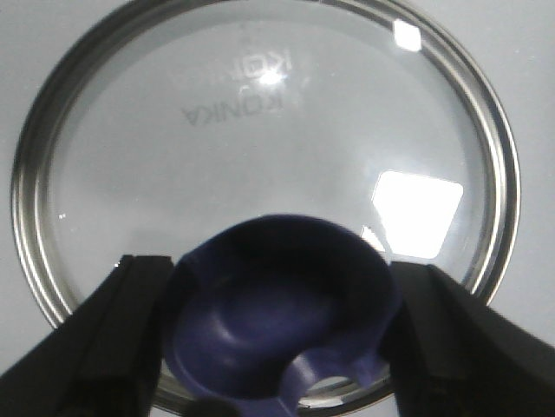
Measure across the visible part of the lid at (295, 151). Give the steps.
True size ≈ 17.3 cm
Edge pixels: (14, 167), (511, 139)
Apparent size = √((511 − 14)² + (167 − 139)²) = 498 px
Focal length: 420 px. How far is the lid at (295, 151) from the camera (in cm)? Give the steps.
Depth = focal length × true size ÷ apparent size = 420 × 17.3 ÷ 498 = 14.6 cm
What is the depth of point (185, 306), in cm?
9.6
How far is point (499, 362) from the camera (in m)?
0.074
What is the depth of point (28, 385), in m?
0.068
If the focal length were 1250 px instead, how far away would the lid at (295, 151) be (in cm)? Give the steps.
Depth = focal length × true size ÷ apparent size = 1250 × 17.3 ÷ 498 = 43.4 cm
